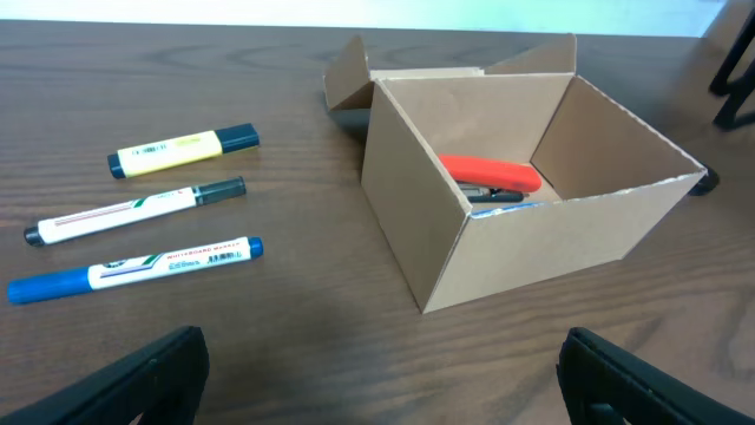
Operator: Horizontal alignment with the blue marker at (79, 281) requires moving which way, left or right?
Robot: That's left.
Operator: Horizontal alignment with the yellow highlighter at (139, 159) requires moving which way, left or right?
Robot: That's left.
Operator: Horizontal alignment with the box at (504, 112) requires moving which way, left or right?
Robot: That's right.
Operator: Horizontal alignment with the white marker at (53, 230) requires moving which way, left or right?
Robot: That's left.
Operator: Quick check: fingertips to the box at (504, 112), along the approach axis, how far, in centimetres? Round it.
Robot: 27 cm from the fingertips.
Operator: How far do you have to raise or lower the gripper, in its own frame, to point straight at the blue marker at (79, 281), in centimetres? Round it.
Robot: The up/down offset of the blue marker at (79, 281) from the tool axis, in the end effector's frame, is 6 cm down.
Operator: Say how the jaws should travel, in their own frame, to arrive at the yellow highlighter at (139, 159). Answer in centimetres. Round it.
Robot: It's 19 cm to the left, 2 cm down and 22 cm forward.
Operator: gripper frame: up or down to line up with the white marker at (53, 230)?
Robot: In gripper coordinates, pointing straight at the white marker at (53, 230) requires the gripper to move down.
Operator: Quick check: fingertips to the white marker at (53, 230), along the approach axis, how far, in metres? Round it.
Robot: The white marker at (53, 230): 0.14 m.
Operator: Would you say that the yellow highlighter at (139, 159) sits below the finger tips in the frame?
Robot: No.
